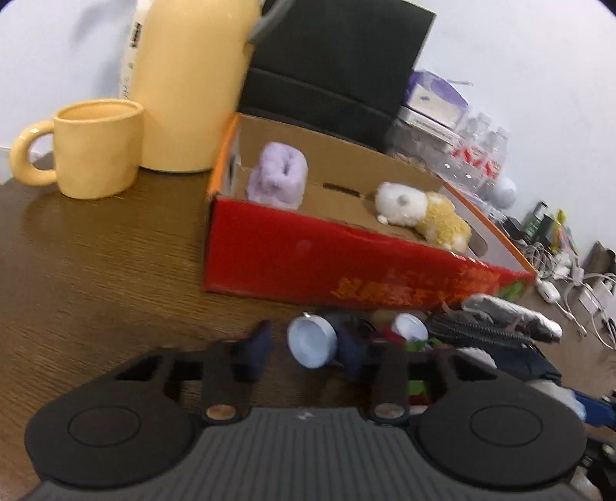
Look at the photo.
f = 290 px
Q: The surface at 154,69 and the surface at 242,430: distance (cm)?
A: roughly 30.6 centimetres
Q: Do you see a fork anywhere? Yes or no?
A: no
